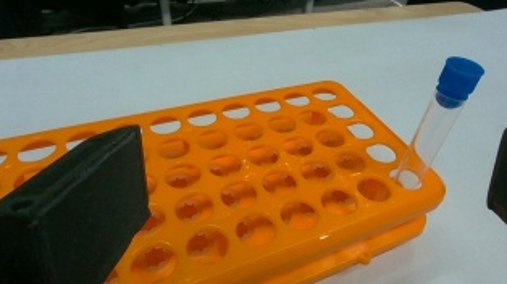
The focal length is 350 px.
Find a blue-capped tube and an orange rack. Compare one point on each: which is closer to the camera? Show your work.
Blue-capped tube: pixel (460, 73), depth ~ 14.8 cm
Orange rack: pixel (280, 205), depth ~ 17.2 cm
Comparison: 14.8 < 17.2
Closer: blue-capped tube
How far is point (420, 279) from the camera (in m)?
0.200
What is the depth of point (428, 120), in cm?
16.9
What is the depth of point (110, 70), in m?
0.346
